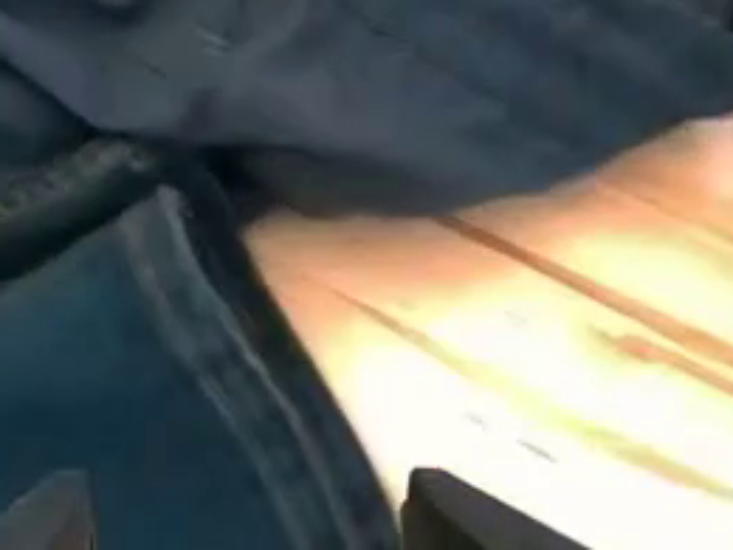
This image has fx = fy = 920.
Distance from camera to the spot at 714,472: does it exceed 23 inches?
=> no
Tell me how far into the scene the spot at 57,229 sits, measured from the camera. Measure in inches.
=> 11.0
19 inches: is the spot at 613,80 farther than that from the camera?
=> no
